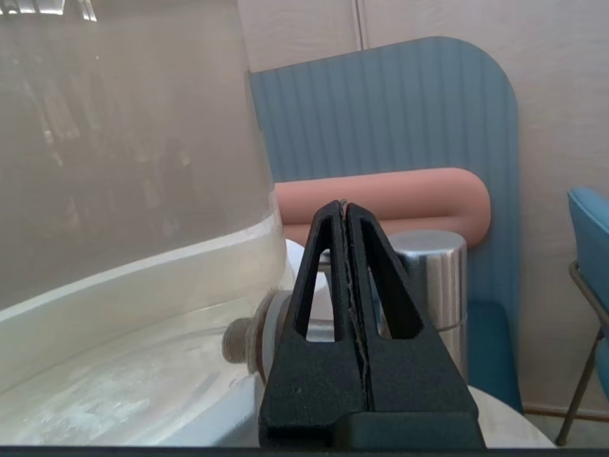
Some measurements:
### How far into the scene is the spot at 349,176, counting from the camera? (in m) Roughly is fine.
1.08

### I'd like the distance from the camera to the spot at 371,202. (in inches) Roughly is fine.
41

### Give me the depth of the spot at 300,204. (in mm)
1096

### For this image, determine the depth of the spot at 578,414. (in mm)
1125

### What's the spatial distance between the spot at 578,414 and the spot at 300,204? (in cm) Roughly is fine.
96

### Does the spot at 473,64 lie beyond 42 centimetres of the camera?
Yep

